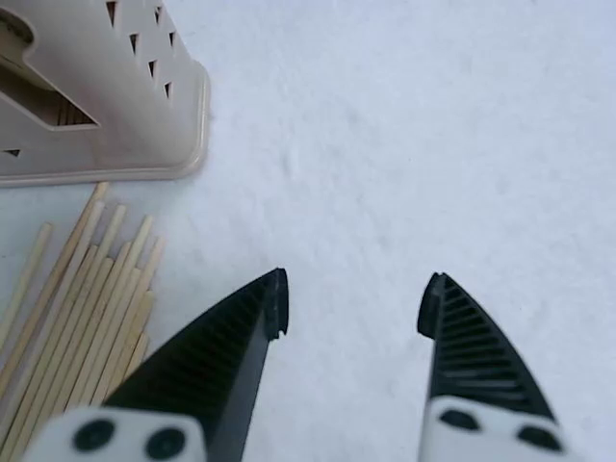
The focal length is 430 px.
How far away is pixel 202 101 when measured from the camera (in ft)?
0.758

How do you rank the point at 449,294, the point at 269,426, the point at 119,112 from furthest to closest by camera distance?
the point at 269,426 → the point at 119,112 → the point at 449,294

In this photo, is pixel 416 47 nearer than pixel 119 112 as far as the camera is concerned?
No

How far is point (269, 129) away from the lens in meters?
0.239

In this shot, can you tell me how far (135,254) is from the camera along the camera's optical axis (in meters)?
0.234

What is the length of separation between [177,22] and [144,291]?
0.515 ft

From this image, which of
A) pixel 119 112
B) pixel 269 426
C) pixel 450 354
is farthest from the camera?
pixel 269 426

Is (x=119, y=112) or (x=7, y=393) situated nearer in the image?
(x=119, y=112)

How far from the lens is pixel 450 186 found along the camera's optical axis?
8.76 inches

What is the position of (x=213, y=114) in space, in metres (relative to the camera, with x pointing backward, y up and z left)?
(-0.244, 0.066, 0.058)

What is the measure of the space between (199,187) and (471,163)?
0.145 meters

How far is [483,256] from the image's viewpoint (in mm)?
215

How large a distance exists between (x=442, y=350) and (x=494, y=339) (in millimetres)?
14

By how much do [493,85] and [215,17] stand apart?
16.2 cm

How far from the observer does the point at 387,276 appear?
0.218m

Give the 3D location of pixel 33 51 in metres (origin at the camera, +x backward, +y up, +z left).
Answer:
(-0.140, 0.058, 0.092)

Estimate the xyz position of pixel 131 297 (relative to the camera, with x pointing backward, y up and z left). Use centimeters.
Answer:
(-23.1, -3.5, 9.8)

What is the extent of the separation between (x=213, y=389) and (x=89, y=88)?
0.428ft

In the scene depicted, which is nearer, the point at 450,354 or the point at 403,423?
the point at 450,354

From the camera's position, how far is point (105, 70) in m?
0.160

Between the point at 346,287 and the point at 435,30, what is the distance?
0.488 ft

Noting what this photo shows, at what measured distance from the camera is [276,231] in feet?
0.751

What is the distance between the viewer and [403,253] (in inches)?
8.64
